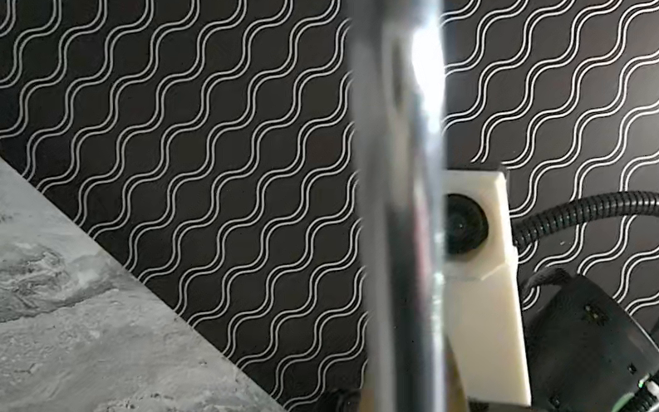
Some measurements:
What's the camera depth reading for point (510, 73) (centimetres)? Format: JSON Answer: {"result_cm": 64.9}
Please compute the straight-line distance between point (298, 278) and point (244, 397). Give it in centimetres. Format: JSON Answer: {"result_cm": 14.7}
From the camera's viewpoint, is point (17, 35) closer in than point (654, 162)? Format: JSON Answer: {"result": false}
Checking: how far is point (186, 110) from my camera right now (centimetres)? Format: JSON Answer: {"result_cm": 73.6}
If you stretched a string from point (510, 73) straight to point (654, 162), how long would it be (centimetres)? Format: JSON Answer: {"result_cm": 20.7}
What is the depth value of point (339, 80) (centimetres)? Format: JSON Answer: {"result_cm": 69.3}
Point (17, 35) and point (186, 110): distance (centimetres)? Format: JSON Answer: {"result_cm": 22.2}
